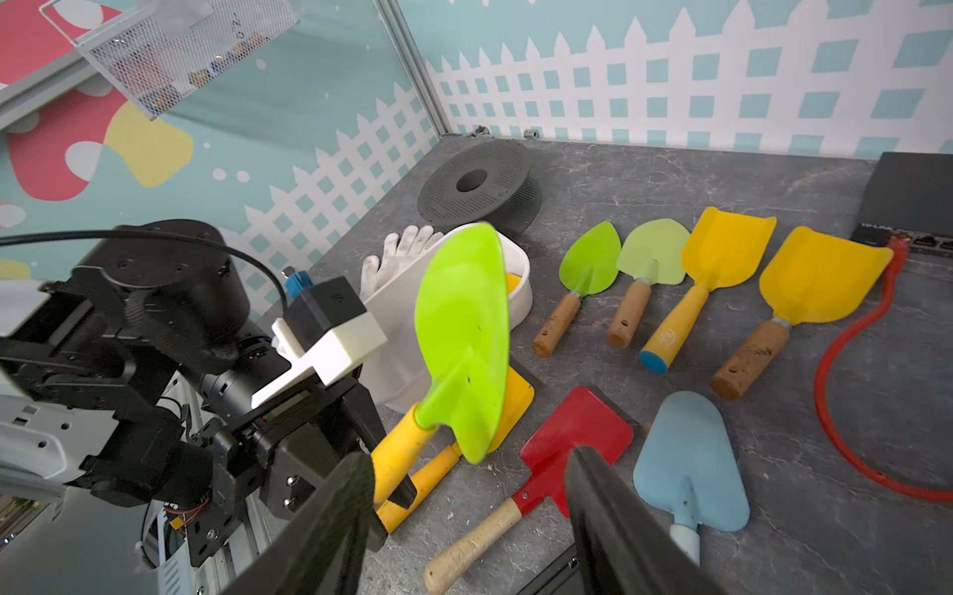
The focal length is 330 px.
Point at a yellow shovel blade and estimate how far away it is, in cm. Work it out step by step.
Position in the image: (819, 277)
Edges: (787, 321), (845, 239)
Apparent span = √((845 - 787)² + (321 - 239)²) = 100 px
Real span ≈ 9.1 cm
Depth = focal length × real span / apparent span = 330 × 9.1 / 100 = 30.0 cm
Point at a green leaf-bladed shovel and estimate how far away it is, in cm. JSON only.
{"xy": [587, 269], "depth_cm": 42.5}
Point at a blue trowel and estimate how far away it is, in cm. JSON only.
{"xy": [686, 476], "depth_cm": 26.6}
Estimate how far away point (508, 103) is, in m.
0.70
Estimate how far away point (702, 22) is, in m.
0.42
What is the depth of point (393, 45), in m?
0.76
